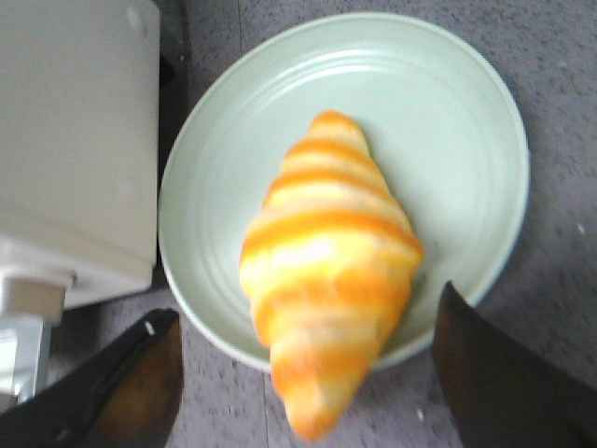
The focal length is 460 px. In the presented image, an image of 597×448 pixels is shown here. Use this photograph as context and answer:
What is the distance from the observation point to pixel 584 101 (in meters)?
0.23

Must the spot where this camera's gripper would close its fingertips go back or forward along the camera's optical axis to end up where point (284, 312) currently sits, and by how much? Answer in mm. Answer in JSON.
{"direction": "forward", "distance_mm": 67}

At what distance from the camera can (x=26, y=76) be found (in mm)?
199

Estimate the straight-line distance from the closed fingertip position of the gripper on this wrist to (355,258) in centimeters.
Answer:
6.8

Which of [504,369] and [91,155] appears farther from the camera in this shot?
[91,155]

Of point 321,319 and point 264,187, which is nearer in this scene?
point 321,319

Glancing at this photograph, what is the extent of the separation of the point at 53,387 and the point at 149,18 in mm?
292

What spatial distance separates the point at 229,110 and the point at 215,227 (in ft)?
0.25

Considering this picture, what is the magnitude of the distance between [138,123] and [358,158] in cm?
13.5

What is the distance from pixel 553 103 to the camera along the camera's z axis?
237mm

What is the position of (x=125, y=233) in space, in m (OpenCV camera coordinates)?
(-0.086, 0.010, 0.234)

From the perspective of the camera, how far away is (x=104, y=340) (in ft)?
0.94

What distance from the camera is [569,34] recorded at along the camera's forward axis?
0.810 ft

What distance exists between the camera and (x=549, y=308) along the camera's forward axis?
20.4 cm

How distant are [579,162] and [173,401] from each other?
8.28 inches

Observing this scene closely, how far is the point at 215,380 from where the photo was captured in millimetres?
250

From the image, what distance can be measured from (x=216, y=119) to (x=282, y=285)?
142 mm

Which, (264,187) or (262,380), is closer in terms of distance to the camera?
(262,380)

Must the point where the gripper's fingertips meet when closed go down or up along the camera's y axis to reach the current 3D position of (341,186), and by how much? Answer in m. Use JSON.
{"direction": "up", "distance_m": 0.043}

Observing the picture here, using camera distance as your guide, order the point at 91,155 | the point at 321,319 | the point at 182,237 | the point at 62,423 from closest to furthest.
the point at 62,423
the point at 321,319
the point at 91,155
the point at 182,237

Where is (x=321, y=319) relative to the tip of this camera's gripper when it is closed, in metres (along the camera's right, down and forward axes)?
(0.007, 0.009, 0.061)

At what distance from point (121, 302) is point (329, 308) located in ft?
0.56

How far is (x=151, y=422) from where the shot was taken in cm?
9.8

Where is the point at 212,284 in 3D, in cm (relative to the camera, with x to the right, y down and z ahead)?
(-4.6, 4.0, 25.6)

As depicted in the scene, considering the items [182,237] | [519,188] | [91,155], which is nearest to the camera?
[519,188]

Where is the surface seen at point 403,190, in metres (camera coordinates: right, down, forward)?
(0.057, -0.012, 0.243)

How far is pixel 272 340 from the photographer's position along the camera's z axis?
187 mm
